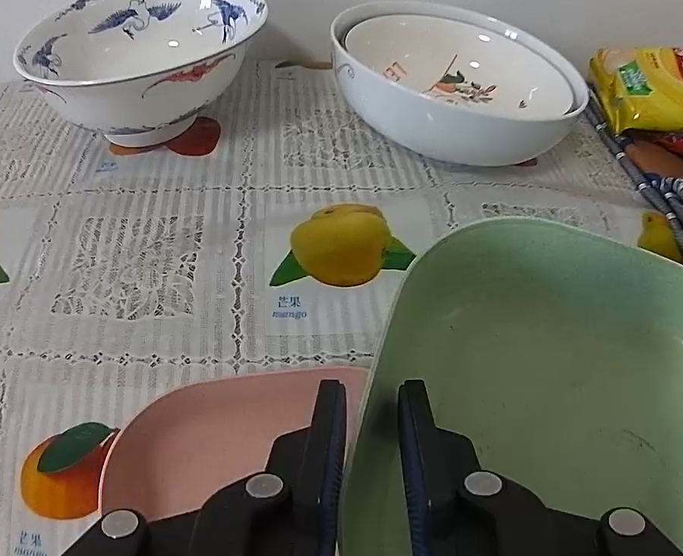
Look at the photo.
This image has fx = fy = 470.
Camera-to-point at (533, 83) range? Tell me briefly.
The point at (533, 83) sits 34.4 cm from the camera.
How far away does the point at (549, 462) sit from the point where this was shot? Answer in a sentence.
The camera's distance to the point at (549, 462) comes out to 12.8 cm.
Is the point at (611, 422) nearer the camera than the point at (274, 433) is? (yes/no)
yes
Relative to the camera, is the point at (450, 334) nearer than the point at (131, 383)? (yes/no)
yes
